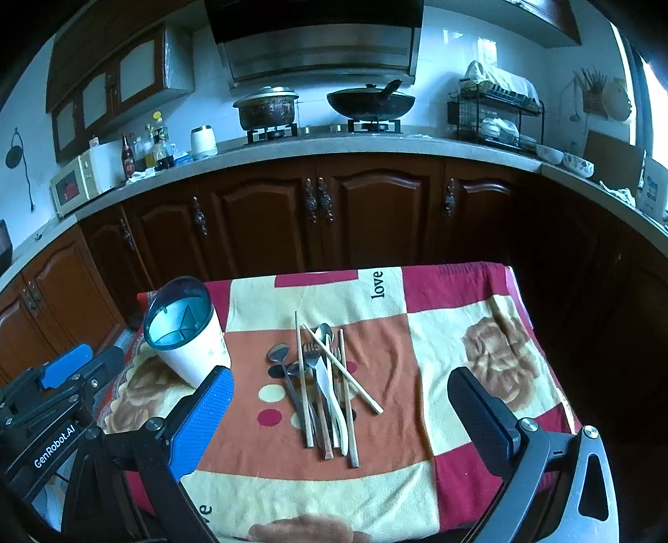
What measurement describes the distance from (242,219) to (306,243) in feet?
0.77

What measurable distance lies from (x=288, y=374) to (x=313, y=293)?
0.540ft

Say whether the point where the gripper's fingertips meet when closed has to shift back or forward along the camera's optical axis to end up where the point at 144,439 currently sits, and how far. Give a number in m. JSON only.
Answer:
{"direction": "back", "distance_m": 0.073}

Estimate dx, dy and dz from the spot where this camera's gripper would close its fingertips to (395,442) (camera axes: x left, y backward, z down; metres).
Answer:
(-0.074, -0.153, 0.148)

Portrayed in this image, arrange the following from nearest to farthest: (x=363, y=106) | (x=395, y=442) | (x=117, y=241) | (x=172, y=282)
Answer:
(x=395, y=442), (x=172, y=282), (x=363, y=106), (x=117, y=241)

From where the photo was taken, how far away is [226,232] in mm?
823

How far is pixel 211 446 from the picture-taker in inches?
11.07

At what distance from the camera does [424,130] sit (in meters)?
1.05

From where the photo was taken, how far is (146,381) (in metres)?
0.36

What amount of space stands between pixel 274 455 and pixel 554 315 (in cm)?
96.1

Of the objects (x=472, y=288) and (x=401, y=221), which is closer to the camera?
(x=472, y=288)

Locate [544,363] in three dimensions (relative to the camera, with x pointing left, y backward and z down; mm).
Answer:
(-354, -323, 114)

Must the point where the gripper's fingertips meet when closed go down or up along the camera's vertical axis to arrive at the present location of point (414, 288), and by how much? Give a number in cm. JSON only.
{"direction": "up", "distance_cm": 5.2}

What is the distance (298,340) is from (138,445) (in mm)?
360

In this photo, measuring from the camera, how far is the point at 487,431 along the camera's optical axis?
70mm

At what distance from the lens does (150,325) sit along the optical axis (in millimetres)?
314

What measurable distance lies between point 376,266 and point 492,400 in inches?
33.19

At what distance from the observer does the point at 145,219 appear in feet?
2.52

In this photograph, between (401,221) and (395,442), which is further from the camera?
(401,221)

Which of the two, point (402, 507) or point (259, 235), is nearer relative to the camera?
point (402, 507)

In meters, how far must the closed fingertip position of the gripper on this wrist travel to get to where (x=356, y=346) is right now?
0.29

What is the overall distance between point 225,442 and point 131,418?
0.20 metres

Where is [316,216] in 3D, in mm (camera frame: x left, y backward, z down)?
(62, -793, -255)

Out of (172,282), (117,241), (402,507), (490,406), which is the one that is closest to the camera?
(490,406)

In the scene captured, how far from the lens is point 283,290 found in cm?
48.3

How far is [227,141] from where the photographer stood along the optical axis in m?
1.07

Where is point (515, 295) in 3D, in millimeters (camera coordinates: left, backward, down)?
(-378, -450, -2)
